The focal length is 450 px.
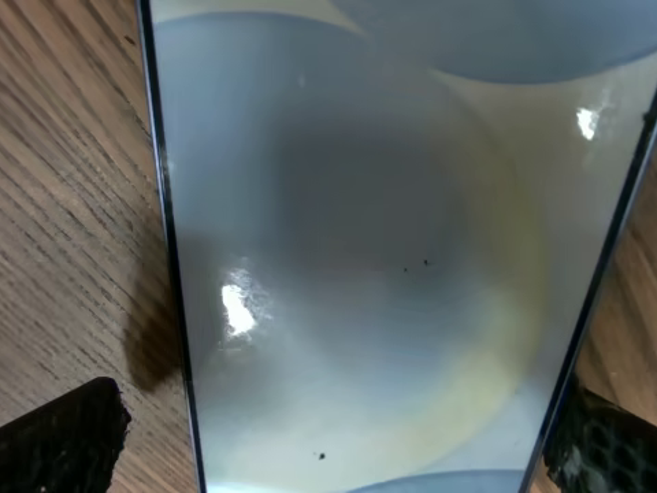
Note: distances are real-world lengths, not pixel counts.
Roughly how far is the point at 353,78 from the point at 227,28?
2.0 cm

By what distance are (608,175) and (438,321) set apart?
3.9 cm

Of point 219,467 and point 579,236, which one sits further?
point 219,467

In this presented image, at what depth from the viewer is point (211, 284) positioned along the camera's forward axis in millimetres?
86

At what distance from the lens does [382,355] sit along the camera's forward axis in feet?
0.288

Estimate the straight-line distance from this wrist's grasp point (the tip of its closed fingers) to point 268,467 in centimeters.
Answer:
2.5

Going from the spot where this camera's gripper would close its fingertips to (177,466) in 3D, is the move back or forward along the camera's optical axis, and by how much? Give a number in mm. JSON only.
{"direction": "forward", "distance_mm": 19}

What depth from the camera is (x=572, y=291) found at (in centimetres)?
8.3

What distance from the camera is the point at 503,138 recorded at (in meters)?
0.070

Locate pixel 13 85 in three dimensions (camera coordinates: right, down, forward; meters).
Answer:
(-0.054, -0.027, 0.077)

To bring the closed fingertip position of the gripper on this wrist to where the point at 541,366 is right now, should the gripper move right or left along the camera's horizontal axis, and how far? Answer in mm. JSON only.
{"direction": "right", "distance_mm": 41}

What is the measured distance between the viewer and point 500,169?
0.072 metres

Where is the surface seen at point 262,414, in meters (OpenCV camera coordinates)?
(-0.014, 0.037, 0.097)

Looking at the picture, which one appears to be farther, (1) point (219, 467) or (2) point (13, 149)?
(1) point (219, 467)

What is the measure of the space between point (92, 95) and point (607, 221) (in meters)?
0.092

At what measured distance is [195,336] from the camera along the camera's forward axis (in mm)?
92

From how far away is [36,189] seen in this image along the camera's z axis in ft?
0.278

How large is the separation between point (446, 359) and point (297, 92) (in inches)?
2.25

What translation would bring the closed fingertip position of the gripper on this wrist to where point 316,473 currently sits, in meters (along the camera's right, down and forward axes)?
(-0.004, 0.018, 0.007)

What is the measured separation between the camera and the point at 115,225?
0.087m

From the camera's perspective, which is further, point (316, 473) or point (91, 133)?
point (316, 473)

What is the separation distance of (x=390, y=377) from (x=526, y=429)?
0.033m

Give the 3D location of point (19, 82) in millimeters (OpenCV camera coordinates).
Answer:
(-53, -28, 76)

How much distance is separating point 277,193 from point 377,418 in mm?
52

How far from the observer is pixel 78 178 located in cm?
8.3
